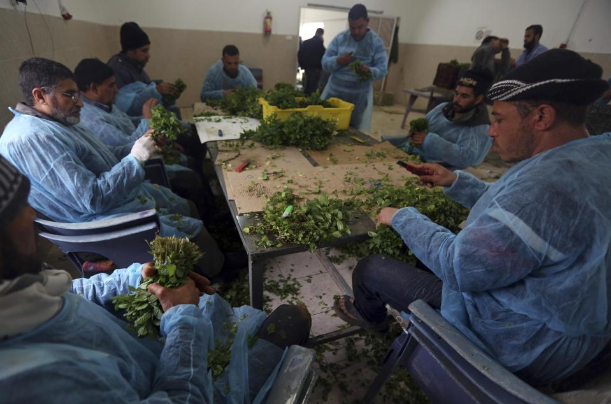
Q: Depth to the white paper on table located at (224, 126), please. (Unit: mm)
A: The depth is 2118 mm.
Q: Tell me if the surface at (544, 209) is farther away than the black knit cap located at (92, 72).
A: no
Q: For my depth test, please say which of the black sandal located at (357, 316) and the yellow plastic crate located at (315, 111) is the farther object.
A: The yellow plastic crate, I'd say.
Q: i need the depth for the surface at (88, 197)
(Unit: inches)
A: The surface at (88, 197) sits about 52.6 in away.
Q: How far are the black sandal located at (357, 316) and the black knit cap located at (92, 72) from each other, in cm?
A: The distance is about 178.4 cm.
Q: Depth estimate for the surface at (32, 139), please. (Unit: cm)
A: About 126.0 cm from the camera.
